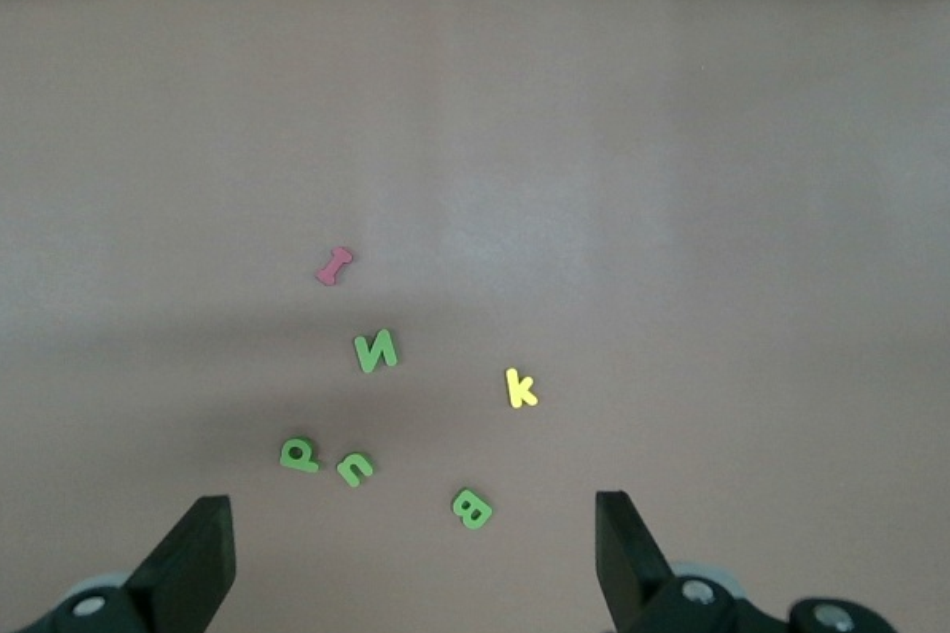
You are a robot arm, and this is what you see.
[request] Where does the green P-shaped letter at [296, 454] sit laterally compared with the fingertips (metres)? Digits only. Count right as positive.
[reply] -0.119
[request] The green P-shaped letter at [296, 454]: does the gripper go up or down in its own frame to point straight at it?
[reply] down
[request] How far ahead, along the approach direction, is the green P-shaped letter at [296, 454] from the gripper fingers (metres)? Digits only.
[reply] 0.336
